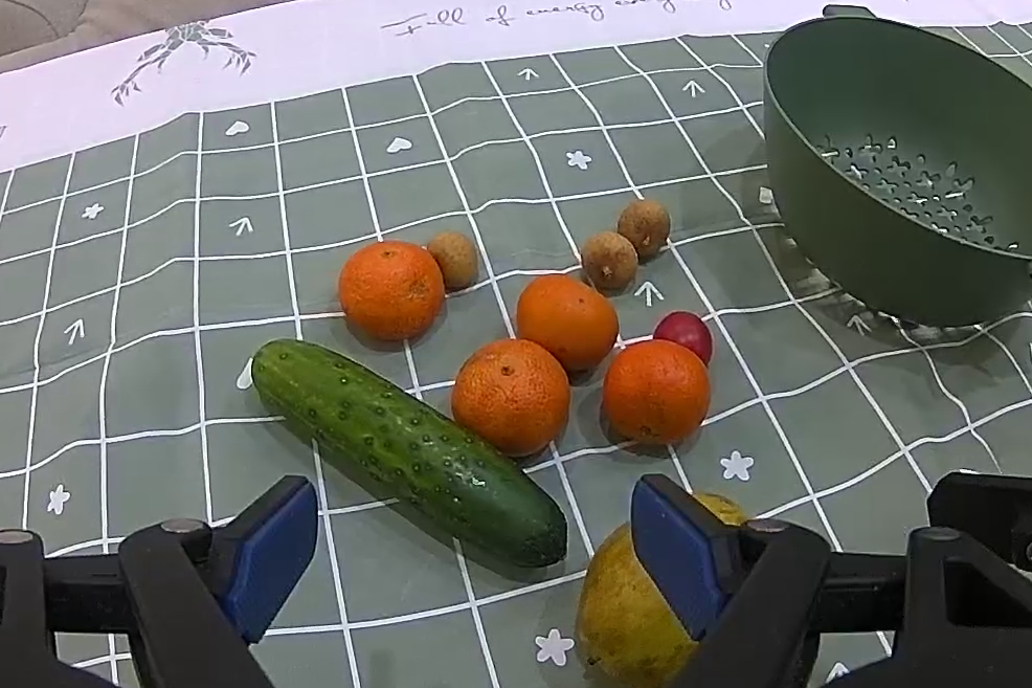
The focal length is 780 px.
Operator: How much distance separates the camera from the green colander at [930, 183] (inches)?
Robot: Approx. 16.3 in
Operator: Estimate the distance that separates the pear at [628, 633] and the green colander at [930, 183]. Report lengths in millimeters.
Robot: Approx. 348 mm
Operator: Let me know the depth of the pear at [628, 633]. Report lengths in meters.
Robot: Approx. 0.224 m
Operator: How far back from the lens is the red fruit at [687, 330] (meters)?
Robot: Approx. 0.324 m
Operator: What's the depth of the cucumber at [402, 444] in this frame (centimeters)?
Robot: Approx. 27.6 cm
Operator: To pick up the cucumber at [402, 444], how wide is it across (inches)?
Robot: Approx. 1.4 in
